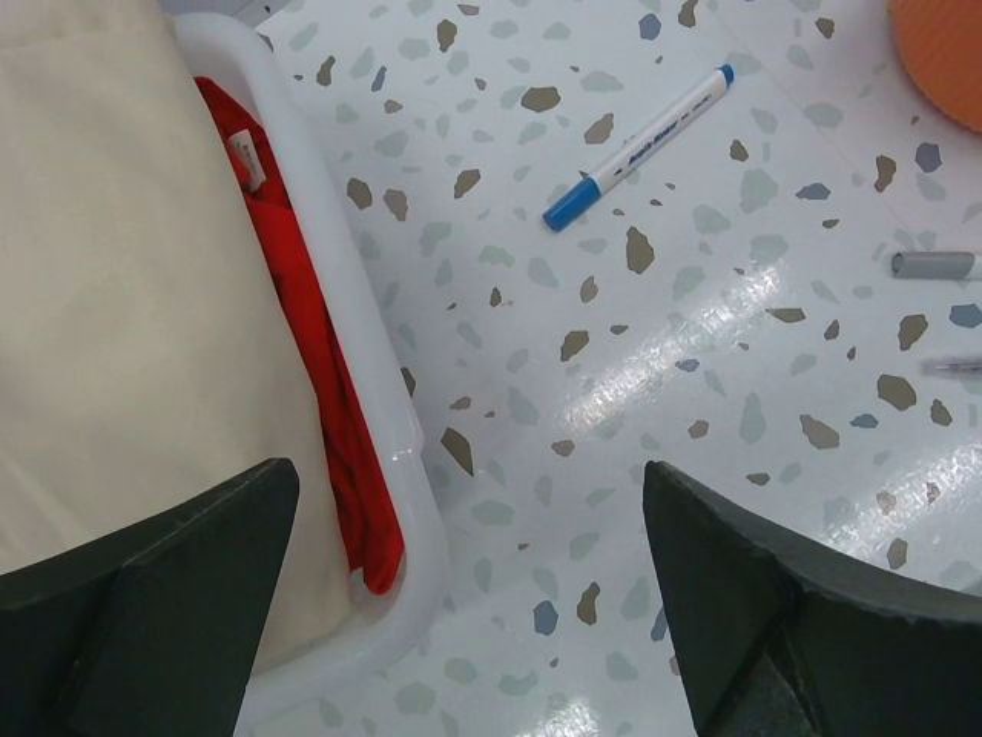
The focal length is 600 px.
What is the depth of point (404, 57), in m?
0.343
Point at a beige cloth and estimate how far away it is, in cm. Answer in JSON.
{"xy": [155, 380], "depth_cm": 18.8}
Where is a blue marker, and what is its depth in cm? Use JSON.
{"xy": [672, 122], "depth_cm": 30.6}
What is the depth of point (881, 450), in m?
0.277
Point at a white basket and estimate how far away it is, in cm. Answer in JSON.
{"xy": [220, 49], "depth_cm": 23.8}
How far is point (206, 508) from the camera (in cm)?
10.6
